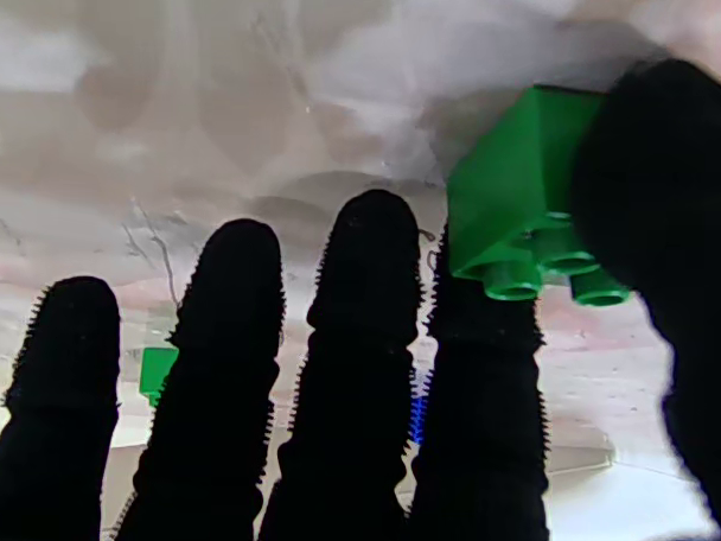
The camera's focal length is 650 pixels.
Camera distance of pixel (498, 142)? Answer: About 104 mm.
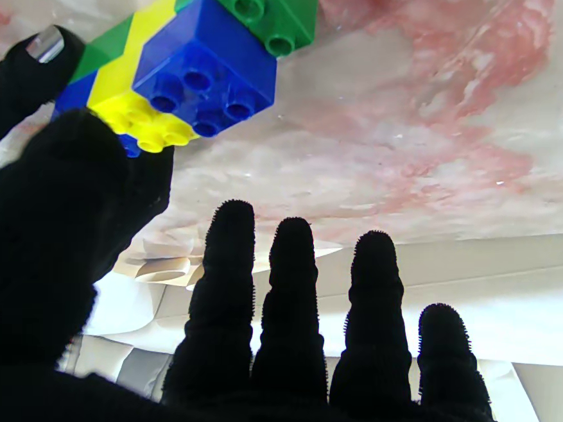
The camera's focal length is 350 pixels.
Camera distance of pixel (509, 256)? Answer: About 360 mm.
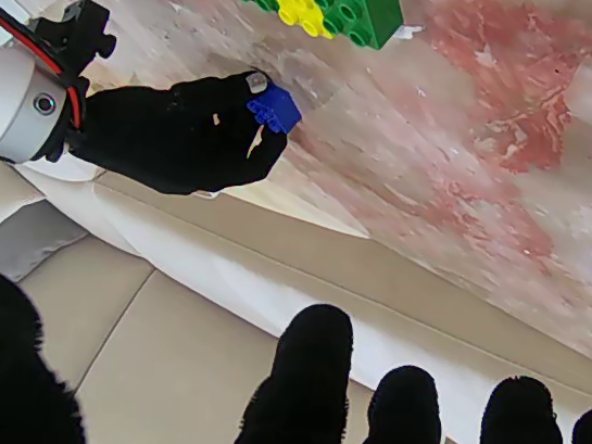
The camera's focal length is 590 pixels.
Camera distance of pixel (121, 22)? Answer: About 538 mm.
